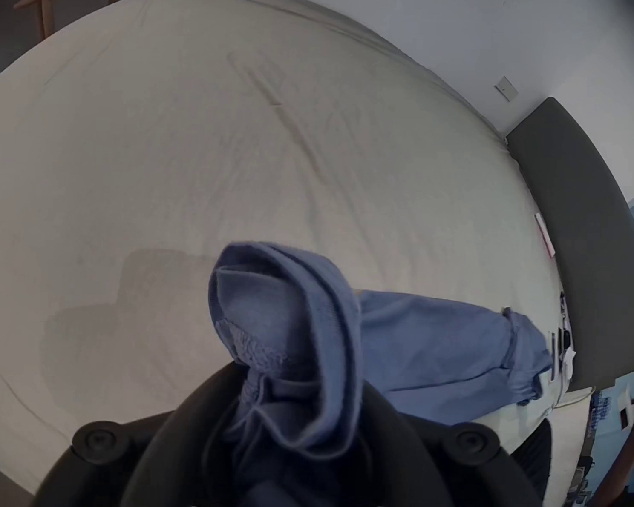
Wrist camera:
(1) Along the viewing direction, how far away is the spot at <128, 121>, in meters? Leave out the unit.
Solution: 0.182
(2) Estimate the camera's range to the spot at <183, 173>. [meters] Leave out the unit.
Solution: 0.194
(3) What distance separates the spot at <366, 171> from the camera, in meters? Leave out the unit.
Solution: 0.309
